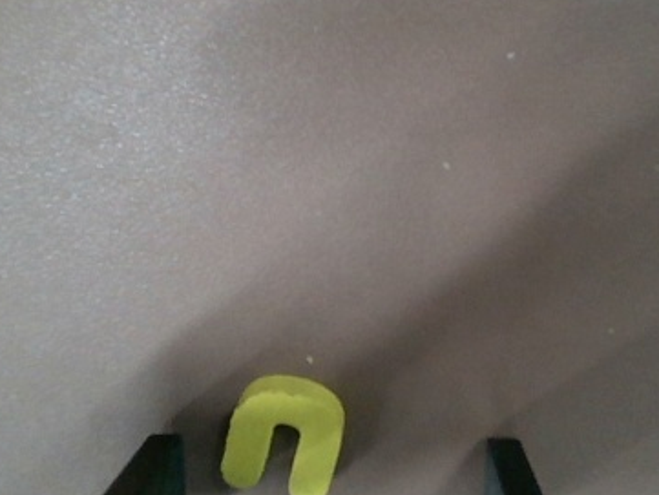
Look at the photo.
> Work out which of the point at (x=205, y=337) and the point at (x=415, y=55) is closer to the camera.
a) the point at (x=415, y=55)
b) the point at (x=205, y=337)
a)
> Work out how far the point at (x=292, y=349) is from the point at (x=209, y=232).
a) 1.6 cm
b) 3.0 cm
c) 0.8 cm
b)
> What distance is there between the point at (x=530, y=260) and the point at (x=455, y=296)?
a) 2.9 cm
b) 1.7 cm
b)
